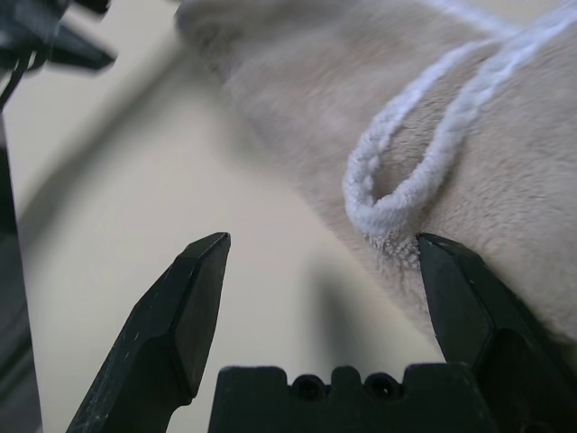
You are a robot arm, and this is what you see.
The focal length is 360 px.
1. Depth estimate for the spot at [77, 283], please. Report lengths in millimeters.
245 mm
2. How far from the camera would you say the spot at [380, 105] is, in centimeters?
17.4 cm
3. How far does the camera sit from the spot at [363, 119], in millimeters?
176 mm
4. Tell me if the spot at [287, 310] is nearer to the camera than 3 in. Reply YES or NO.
NO
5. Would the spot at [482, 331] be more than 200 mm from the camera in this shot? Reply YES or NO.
NO
